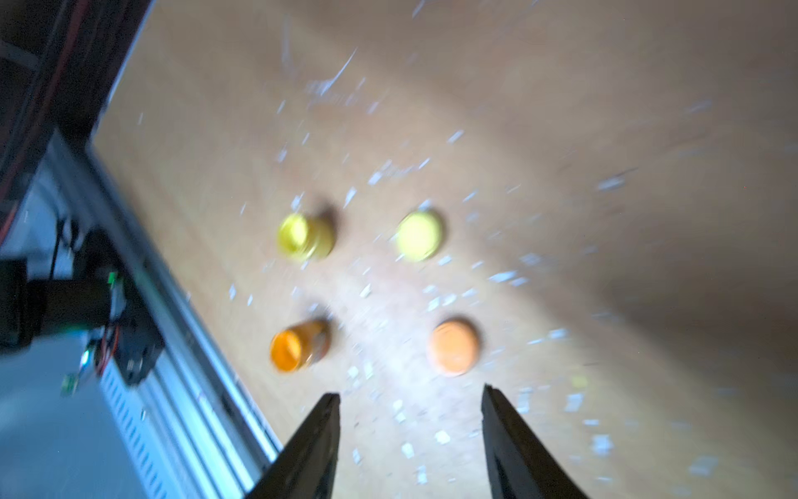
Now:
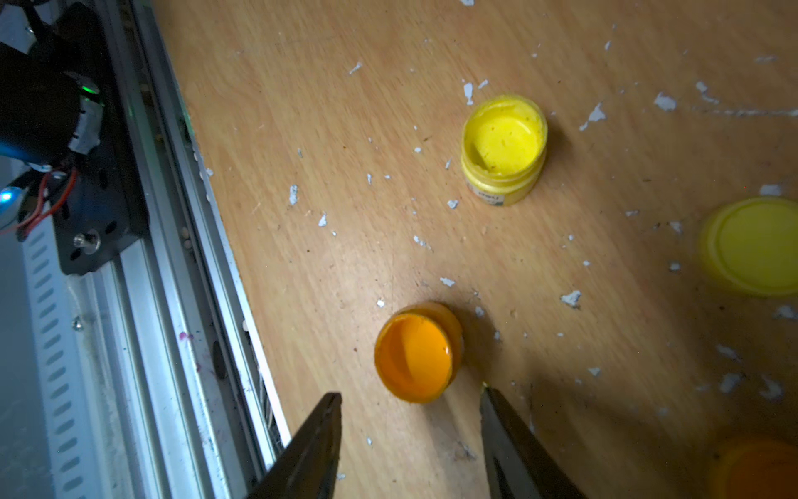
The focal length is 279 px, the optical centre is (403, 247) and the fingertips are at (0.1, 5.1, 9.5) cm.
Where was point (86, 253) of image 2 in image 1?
[136, 371]
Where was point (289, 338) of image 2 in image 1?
[252, 371]
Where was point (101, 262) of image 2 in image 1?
[146, 373]
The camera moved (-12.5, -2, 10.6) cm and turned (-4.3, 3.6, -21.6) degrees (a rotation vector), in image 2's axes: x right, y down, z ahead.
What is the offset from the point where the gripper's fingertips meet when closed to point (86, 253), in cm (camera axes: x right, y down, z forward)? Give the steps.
Match in image 1: (136, 371)
Lens distortion: small, but non-square pixels can throw off triangulation
Depth ~ 18.8 cm
Right of the camera = (x - centre x) * depth / focal length = (86 - 403) * 18.8 / 279 = -21.4 cm
Down from the camera = (y - centre y) * depth / focal length = (253 - 247) * 18.8 / 279 = 0.4 cm
From the fingertips = (right, down, depth) - fingertips = (-21.4, 0.4, 18.8) - (0.1, 5.1, 9.5) = (-21.5, -4.7, 9.3) cm
Would closing now pinch that exact spot? no
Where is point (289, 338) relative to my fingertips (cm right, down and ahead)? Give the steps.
Match in image 1: (252, 371)
Lens distortion: small
With the camera's turn undone = (252, 371) rotated by (4.3, -3.6, 21.6) degrees = (200, 284)
Parallax in x = 200 - 289 = -89 px
Pixels from centre = 200 - 403 = -203 px
Depth = (focal length * move right - pixels from centre * move ahead) / parallax = (279 * (-12.5) - (-203) * 10.6) / (-89) = (-3487.5 - (-2151.8)) / (-89) = -1335.7 / (-89) = 15.0 cm
Right of the camera ~ -6.2 cm
Down from the camera ~ 4.6 cm
From the fingertips = (right, down, depth) - fingertips = (-6.2, 4.6, 15.0) - (0.1, 5.1, 9.5) = (-6.3, -0.5, 5.5) cm
Would closing now pinch that exact spot? no
